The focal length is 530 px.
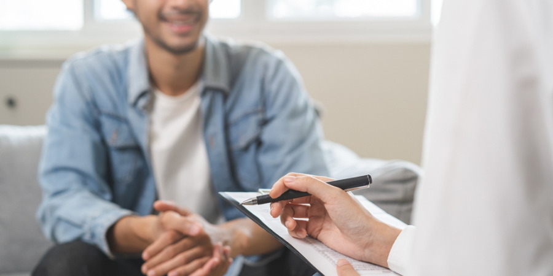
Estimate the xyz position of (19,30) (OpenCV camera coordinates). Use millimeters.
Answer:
(-1252, -525, 2562)

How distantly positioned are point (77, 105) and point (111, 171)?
0.65 ft

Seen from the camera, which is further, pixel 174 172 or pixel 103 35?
pixel 103 35

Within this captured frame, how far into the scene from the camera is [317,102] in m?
2.38

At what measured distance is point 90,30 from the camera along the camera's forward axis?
2.53 m

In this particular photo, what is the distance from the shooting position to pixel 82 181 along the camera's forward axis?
4.31 ft

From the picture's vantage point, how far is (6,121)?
2469mm

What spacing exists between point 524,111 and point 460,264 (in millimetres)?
108

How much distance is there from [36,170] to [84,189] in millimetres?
409

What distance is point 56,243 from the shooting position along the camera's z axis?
134cm

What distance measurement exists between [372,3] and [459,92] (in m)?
2.30

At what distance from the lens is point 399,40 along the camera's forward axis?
2373mm

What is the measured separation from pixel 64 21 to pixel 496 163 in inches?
103

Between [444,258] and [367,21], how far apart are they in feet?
7.19

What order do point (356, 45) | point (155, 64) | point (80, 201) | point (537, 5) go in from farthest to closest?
1. point (356, 45)
2. point (155, 64)
3. point (80, 201)
4. point (537, 5)

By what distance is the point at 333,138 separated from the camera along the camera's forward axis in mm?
2422

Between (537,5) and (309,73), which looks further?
(309,73)

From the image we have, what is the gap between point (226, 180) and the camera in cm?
141

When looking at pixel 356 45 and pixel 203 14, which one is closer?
pixel 203 14

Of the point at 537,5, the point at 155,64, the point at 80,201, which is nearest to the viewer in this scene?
the point at 537,5

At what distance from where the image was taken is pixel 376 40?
2.36 m

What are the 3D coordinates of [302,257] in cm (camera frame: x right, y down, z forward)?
(3, 14, 62)

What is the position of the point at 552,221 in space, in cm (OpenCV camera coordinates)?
(19, 6, 35)
